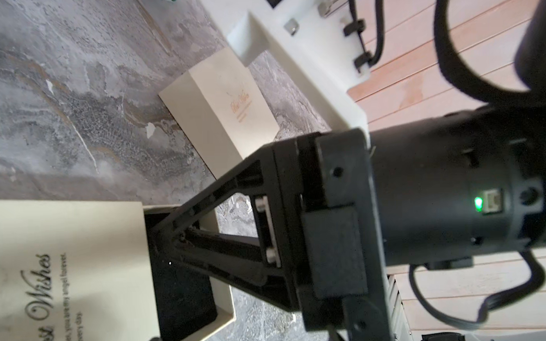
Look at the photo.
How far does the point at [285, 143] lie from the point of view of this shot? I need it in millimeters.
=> Roughly 97 mm.
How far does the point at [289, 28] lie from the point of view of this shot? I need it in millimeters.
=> Roughly 96 mm.
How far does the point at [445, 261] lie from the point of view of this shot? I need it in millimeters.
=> Roughly 98 mm.
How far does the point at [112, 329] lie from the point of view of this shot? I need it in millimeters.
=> Roughly 93 mm.
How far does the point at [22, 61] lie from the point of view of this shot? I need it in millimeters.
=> Roughly 130 mm.
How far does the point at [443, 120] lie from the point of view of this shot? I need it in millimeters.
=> Roughly 98 mm.
